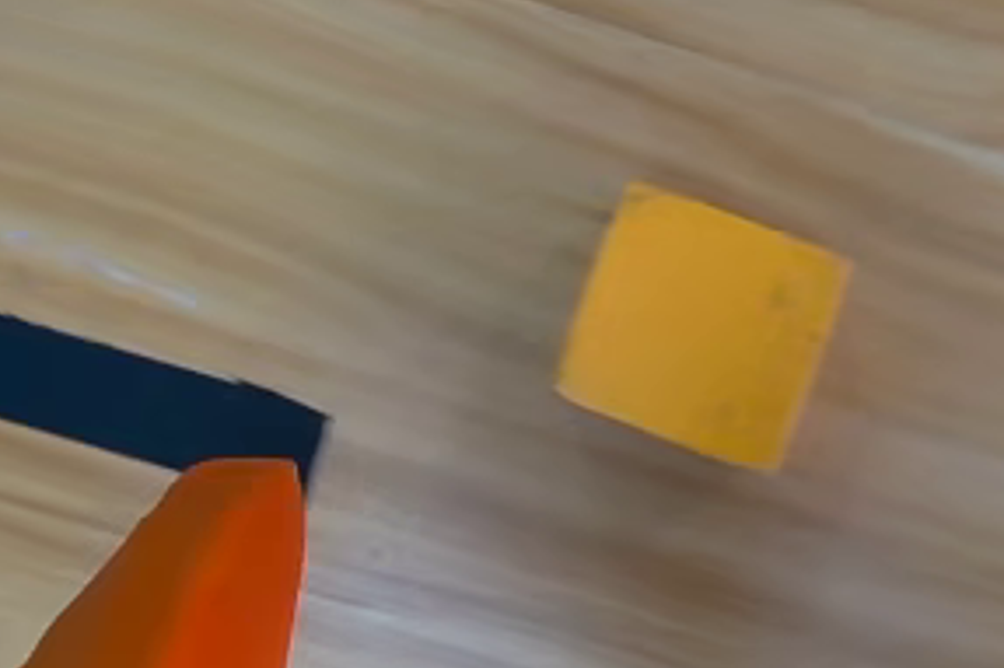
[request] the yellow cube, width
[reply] 4.1 cm
